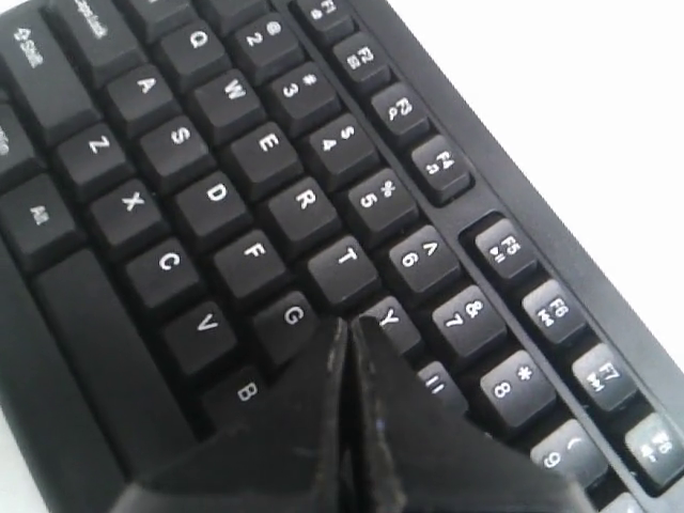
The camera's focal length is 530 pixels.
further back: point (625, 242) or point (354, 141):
Point (625, 242)
